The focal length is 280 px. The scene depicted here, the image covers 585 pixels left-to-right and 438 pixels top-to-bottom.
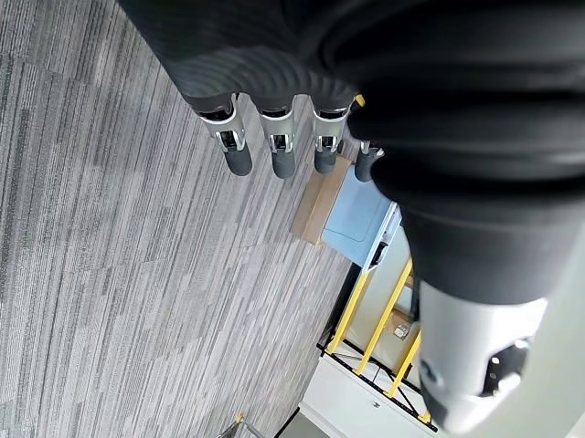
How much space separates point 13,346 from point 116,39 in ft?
1.797

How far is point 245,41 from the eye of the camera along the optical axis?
71 mm

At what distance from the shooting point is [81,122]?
17.36 inches

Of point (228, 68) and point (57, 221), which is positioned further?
point (57, 221)

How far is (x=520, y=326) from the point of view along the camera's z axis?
0.063 meters

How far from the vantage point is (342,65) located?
2.36 inches

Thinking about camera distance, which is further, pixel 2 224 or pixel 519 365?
pixel 2 224

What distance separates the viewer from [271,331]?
1.439 meters

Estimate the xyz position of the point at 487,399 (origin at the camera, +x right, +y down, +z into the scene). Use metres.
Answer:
(0.047, 0.041, 0.071)

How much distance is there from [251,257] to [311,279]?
2.233 ft

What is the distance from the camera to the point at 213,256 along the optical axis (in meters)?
0.852

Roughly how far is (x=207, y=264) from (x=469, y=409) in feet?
2.726

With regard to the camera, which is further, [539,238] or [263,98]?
[263,98]

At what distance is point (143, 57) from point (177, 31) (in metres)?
0.523

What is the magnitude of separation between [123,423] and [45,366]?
403 millimetres

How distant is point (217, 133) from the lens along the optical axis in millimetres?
144

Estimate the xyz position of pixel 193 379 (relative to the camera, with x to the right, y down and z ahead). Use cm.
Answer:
(-37.9, 51.7, 102.7)

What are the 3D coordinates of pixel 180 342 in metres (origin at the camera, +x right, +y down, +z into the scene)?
(-0.368, 0.334, 0.889)

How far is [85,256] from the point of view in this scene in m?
0.540

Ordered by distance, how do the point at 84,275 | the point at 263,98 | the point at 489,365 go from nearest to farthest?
the point at 489,365 → the point at 263,98 → the point at 84,275

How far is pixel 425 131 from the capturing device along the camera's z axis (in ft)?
0.174

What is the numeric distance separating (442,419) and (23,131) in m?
0.557

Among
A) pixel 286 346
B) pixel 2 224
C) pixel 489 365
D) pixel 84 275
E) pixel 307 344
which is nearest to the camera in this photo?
pixel 489 365
